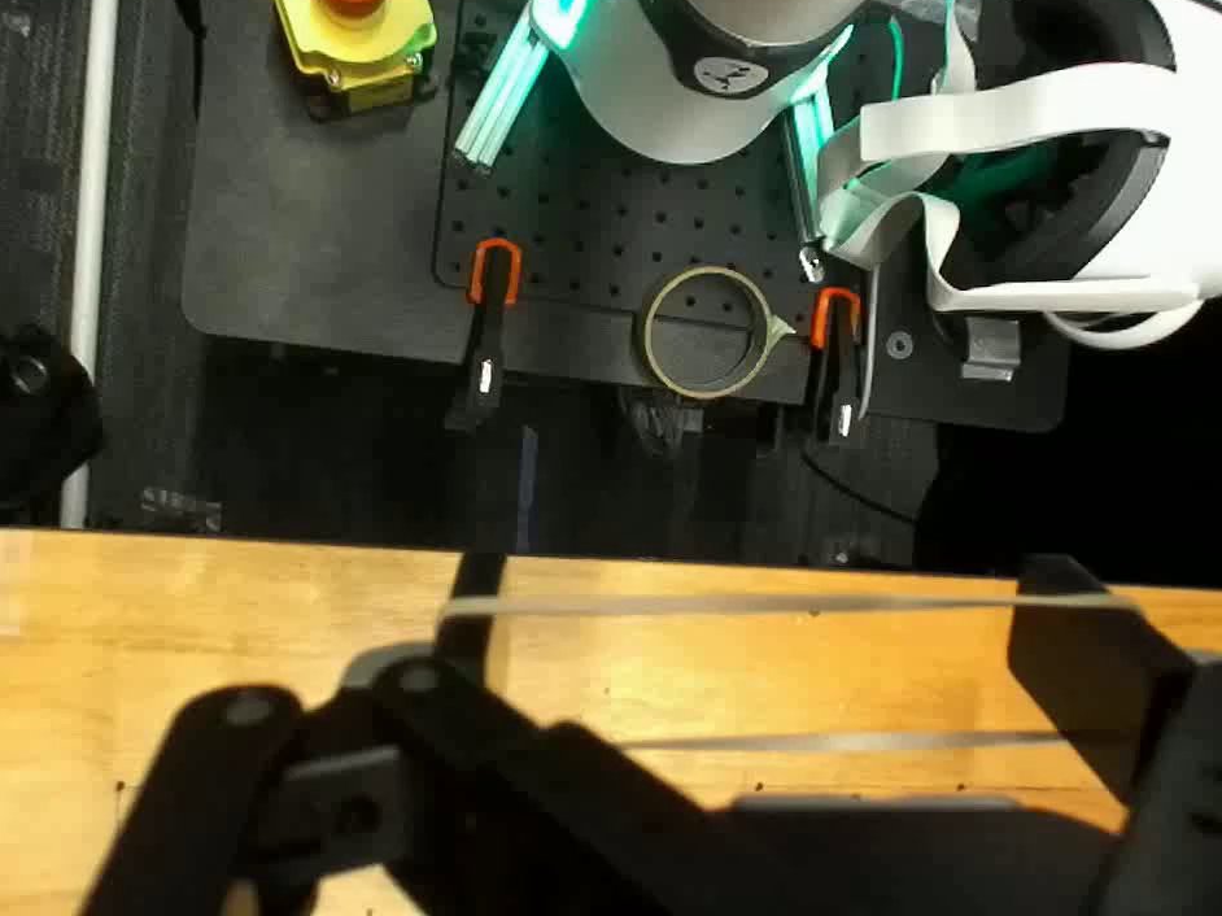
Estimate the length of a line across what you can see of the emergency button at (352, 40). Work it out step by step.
Actual size ≈ 8.2 cm
Edges: (291, 53), (433, 24)
Size in the image = √((433 − 291)² + (53 − 24)²) = 145 px
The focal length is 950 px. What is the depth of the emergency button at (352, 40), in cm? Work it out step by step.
Depth = focal length × actual size / size in the image = 950 × 8.2 / 145 = 53.7 cm
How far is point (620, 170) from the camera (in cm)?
62.0
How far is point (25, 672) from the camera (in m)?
0.545
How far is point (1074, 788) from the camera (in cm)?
66.4
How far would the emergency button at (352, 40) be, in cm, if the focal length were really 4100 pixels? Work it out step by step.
Depth = focal length × actual size / size in the image = 4100 × 8.2 / 145 = 231.9 cm
